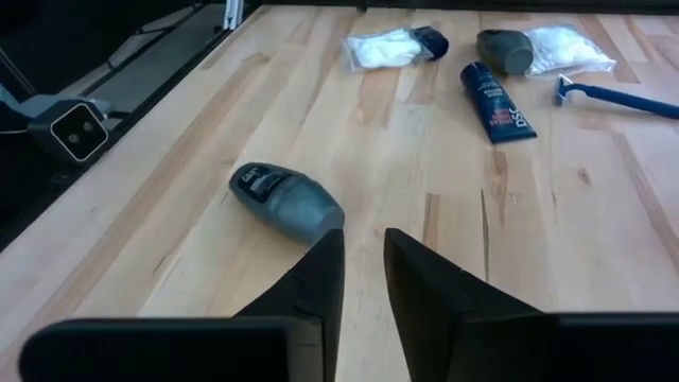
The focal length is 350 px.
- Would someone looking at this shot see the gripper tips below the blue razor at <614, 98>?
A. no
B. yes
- B
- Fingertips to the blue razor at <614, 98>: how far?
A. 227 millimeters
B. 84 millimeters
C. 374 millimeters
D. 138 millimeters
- C
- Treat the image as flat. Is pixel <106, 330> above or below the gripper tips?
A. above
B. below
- B
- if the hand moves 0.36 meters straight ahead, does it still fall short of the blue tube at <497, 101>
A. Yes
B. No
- B
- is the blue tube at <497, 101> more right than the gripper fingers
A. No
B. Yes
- B
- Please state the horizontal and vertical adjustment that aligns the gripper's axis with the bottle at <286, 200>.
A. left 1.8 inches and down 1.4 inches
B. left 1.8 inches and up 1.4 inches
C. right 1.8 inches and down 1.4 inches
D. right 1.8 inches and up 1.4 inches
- A
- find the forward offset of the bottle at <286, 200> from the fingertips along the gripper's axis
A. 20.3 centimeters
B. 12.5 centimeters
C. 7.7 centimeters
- B
